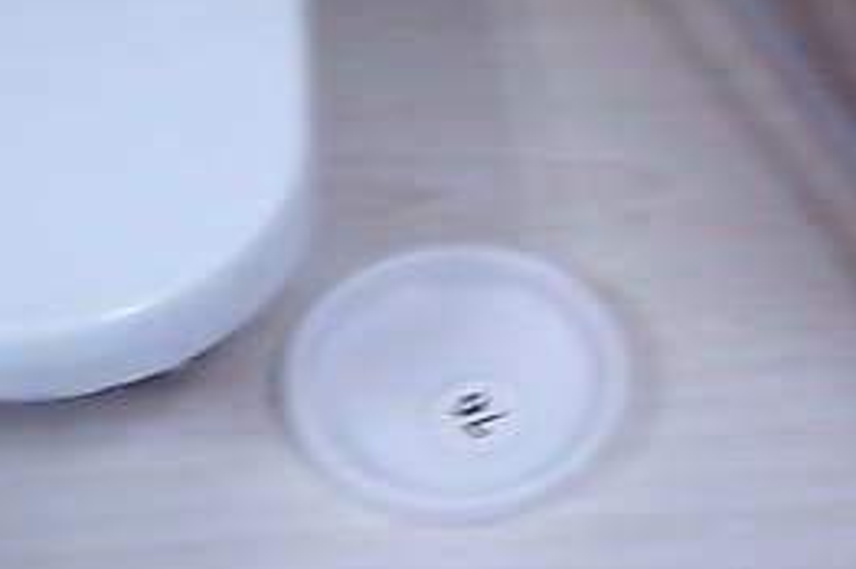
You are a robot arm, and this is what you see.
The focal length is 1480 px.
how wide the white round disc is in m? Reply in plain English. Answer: Probably around 0.072 m.
